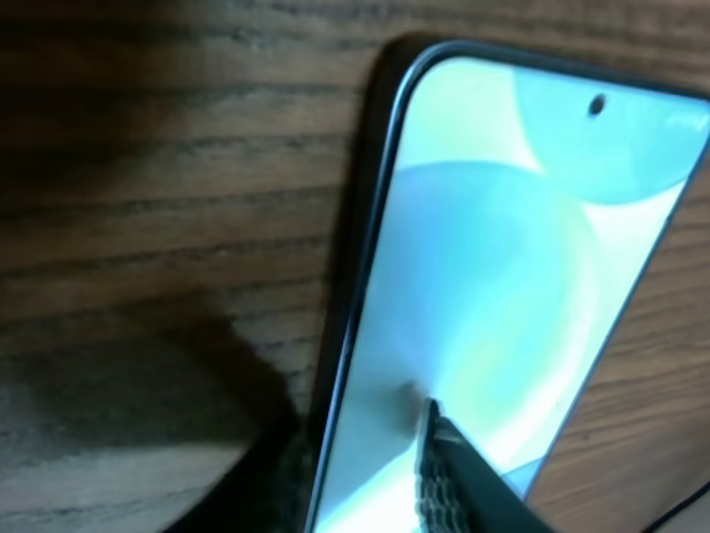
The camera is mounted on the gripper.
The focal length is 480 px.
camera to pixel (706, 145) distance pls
4.0in
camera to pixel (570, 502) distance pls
7.7in
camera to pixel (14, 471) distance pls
2.9in
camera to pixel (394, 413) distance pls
3.8in
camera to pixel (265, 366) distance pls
3.4in
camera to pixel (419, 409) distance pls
3.9in
